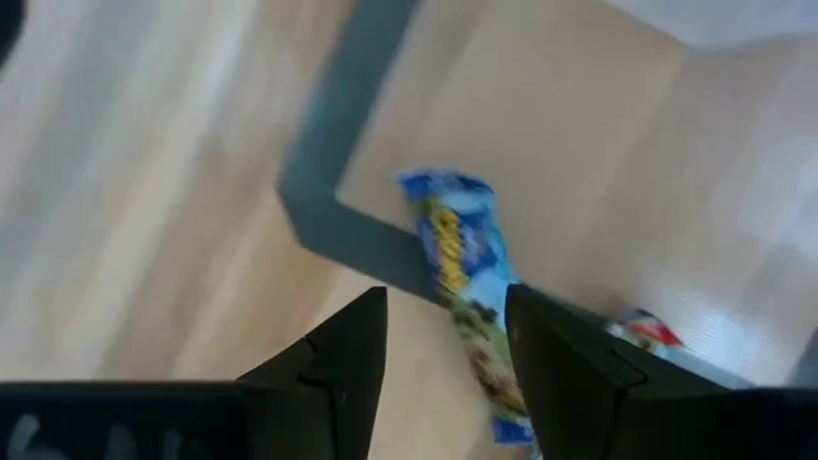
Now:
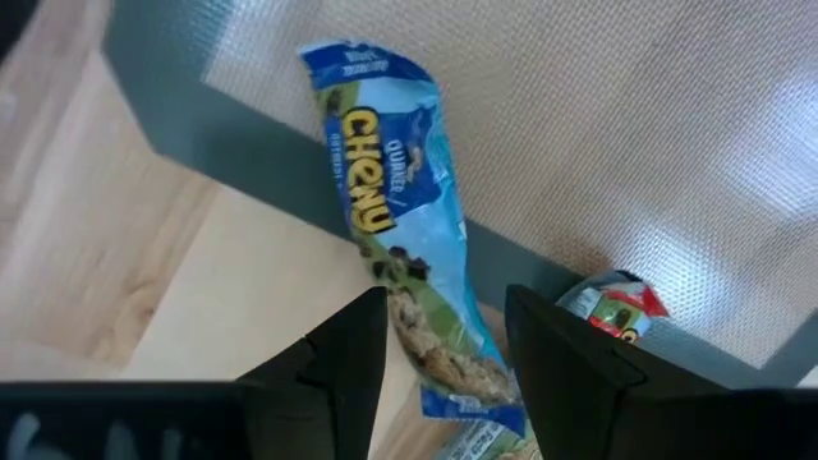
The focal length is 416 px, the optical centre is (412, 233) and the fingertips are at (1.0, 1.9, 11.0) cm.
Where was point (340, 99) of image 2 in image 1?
[429, 205]
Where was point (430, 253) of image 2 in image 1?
[496, 303]
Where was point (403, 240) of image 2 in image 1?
[476, 295]
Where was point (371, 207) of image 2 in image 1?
[452, 271]
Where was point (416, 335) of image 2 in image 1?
[490, 368]
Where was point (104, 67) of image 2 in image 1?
[274, 197]
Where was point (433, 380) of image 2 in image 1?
[505, 407]
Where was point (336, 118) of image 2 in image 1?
[426, 216]
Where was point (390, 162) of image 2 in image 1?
[469, 243]
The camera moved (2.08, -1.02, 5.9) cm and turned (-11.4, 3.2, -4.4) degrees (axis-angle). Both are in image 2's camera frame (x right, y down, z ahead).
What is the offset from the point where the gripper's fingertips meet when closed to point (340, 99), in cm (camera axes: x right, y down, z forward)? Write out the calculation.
Match in image 1: (429, 205)
Lens distortion: small
Without the rotation = (429, 205) rotated by (11.4, -3.2, 4.4) degrees = (411, 120)
Parallax in x = 411 - 340 = 71 px
Pixels from centre = 411 - 412 = -1 px
Depth = (focal length * move right - pixels from centre * move ahead) / parallax = (416 * 2.08 - (-1) * 5.9) / 71 = (865.28 - (-5.9)) / 71 = 871.18 / 71 = 12.3 cm
Right of the camera = (x - centre x) * depth / focal length = (340 - 412) * 12.3 / 416 = -2.1 cm
Down from the camera = (y - centre y) * depth / focal length = (99 - 233) * 12.3 / 416 = -4.0 cm
Offset = (right, down, depth) - fingertips = (-2.1, -4.0, 12.3) - (1.0, 1.9, 11.0) = (-3.1, -5.9, 1.3) cm
Between the fingers? no
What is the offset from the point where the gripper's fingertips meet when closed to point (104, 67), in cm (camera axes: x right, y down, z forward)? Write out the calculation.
Match in image 1: (274, 197)
Lens distortion: small
Without the rotation = (274, 197) rotated by (11.4, -3.2, 4.4) degrees = (248, 97)
Parallax in x = 248 - 104 = 144 px
Pixels from centre = 248 - 412 = -164 px
Depth = (focal length * move right - pixels from centre * move ahead) / parallax = (416 * 2.08 - (-164) * 5.9) / 144 = (865.28 - (-967.6)) / 144 = 1832.88 / 144 = 12.7 cm
Right of the camera ~ -9.6 cm
Down from the camera ~ -5.2 cm
Offset = (right, down, depth) - fingertips = (-9.6, -5.2, 12.7) - (1.0, 1.9, 11.0) = (-10.6, -7.1, 1.7) cm
Between the fingers? no
